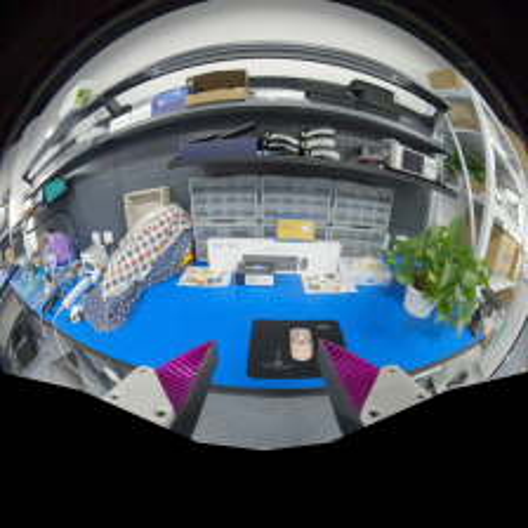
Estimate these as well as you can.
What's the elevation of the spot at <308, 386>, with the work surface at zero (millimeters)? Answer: 0 mm
